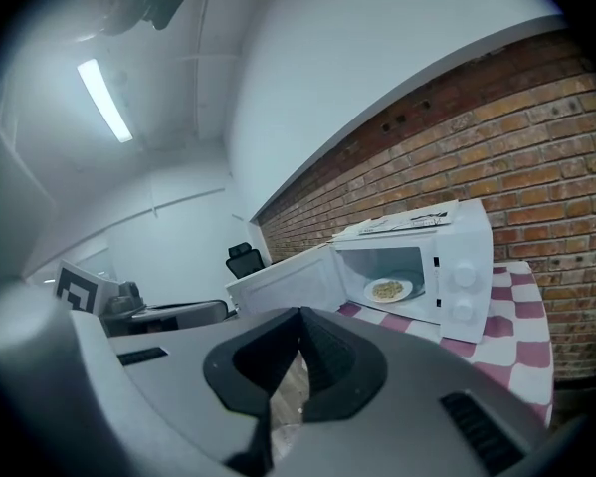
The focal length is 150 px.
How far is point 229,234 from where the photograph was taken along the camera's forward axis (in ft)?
8.032

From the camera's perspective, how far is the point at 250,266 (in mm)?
2102

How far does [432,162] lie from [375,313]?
22.61 inches

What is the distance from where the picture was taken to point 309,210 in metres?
1.175

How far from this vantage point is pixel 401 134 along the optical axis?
1.476 ft

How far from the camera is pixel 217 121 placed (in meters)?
1.909

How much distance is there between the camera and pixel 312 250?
0.483 m

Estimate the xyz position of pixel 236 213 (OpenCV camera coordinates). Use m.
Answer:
(-1.079, -0.428, 2.507)

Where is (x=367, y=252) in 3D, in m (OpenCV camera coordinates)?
(0.298, 0.062, 0.606)

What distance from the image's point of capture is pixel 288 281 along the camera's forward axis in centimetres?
46.1

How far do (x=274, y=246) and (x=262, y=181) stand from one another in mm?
1082

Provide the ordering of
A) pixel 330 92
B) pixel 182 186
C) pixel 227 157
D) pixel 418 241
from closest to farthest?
pixel 418 241 < pixel 330 92 < pixel 182 186 < pixel 227 157

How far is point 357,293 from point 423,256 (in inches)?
11.48

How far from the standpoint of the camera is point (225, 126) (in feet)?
6.562

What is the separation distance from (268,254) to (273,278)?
2.261 m

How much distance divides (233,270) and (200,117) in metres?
2.346

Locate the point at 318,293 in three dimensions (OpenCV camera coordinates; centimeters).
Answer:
(7.0, 18.6, 49.2)

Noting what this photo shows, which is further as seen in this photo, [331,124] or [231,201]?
[231,201]

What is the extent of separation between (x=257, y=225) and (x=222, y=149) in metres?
1.580

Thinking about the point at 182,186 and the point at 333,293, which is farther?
the point at 182,186

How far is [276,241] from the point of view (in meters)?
2.114

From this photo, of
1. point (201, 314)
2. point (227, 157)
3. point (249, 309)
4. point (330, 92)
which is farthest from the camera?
point (227, 157)

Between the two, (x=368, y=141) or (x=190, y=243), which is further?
(x=190, y=243)
